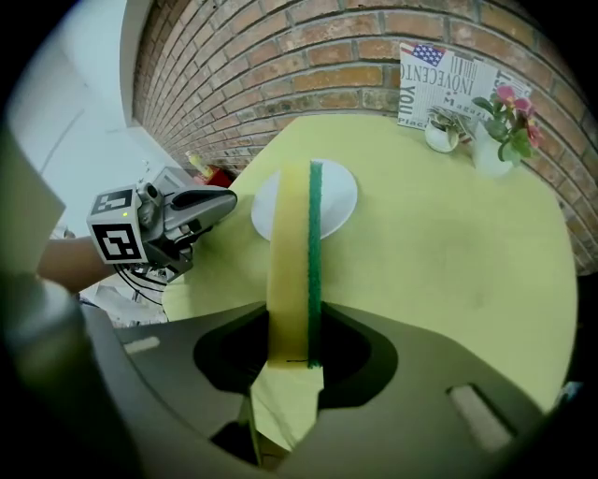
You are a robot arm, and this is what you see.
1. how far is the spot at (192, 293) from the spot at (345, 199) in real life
27.6 cm
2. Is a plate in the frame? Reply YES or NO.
YES
